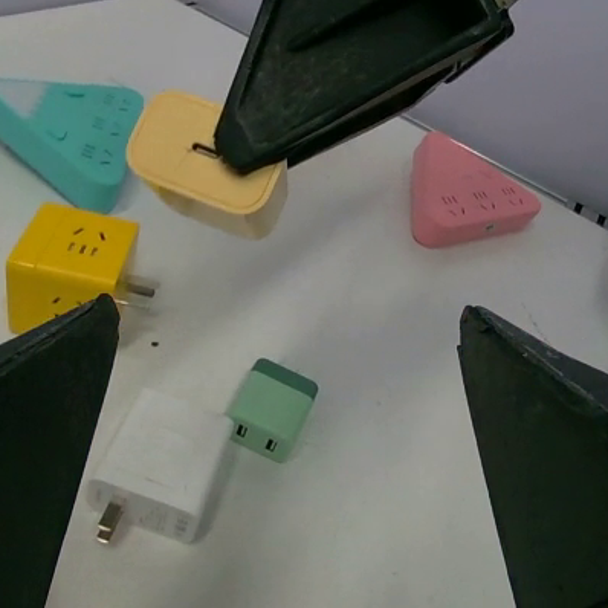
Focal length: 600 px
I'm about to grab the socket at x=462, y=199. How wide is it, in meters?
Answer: Maybe 0.104 meters.
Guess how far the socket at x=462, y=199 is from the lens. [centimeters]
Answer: Roughly 54.5 centimeters.
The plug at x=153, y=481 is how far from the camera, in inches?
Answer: 10.9 inches from the camera.
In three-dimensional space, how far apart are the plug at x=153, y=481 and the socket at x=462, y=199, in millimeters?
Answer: About 374 millimeters.
